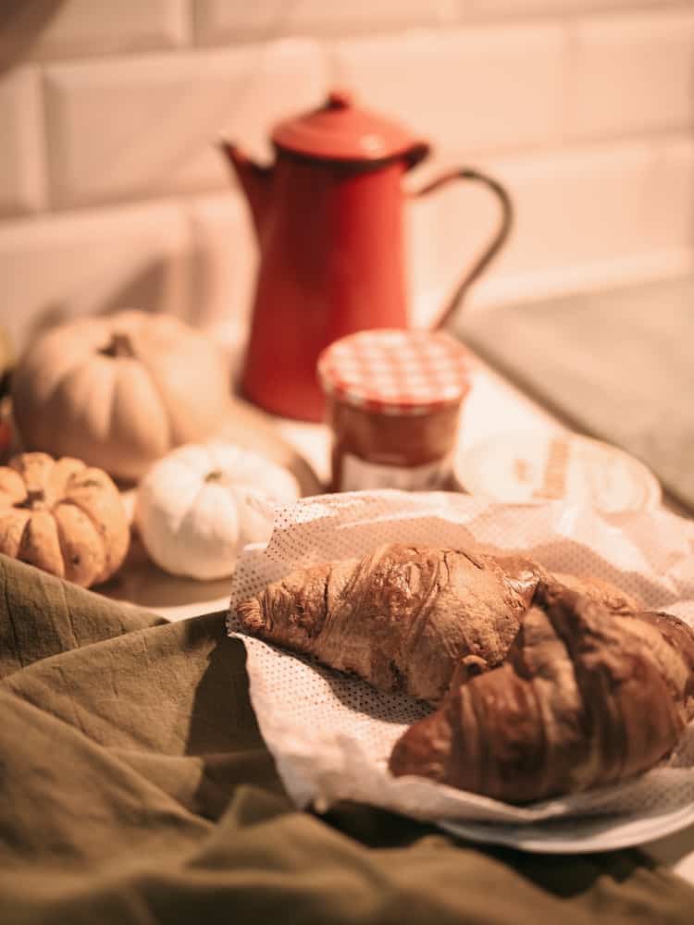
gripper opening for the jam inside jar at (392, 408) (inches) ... 2.8
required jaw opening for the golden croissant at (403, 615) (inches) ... 2.6
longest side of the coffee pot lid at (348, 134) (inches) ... 3.4
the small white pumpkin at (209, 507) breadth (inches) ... 3.2
